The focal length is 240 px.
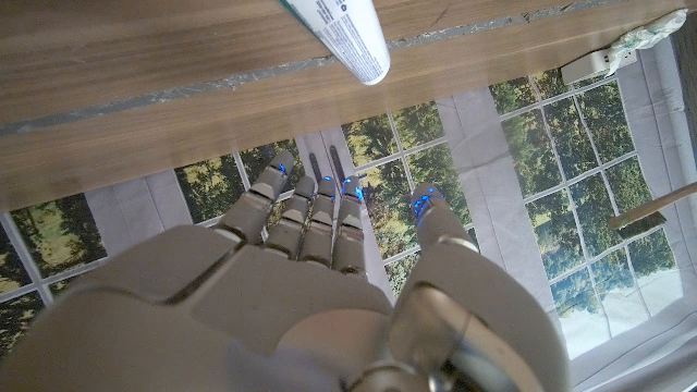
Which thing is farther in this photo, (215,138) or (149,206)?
(149,206)

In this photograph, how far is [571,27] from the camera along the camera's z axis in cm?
38.0

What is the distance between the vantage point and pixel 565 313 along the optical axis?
0.62 metres

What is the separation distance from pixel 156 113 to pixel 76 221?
36.8 cm

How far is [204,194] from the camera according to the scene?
472 mm

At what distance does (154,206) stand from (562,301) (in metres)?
0.94

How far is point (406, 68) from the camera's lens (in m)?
0.33

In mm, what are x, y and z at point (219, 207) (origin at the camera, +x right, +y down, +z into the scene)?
(-261, 6, 478)

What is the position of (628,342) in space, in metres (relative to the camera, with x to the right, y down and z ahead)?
(0.735, 0.339, 0.650)

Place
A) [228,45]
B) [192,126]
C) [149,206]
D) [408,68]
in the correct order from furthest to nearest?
[149,206]
[408,68]
[192,126]
[228,45]

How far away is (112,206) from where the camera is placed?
0.45 metres

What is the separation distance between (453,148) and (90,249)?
2.457 ft

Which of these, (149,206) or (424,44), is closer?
(424,44)

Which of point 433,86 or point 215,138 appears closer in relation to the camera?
point 215,138

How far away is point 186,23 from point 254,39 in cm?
4.6

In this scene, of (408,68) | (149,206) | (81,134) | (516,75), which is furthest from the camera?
(516,75)

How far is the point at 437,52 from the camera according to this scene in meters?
0.32

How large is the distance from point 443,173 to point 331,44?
44.8 centimetres

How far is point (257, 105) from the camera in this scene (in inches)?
11.88

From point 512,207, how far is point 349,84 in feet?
1.65

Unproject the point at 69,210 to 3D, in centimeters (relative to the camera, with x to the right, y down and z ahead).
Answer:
(-50.6, 1.0, 43.7)

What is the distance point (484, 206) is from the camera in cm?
58.3

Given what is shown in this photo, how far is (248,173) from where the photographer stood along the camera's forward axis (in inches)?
19.16
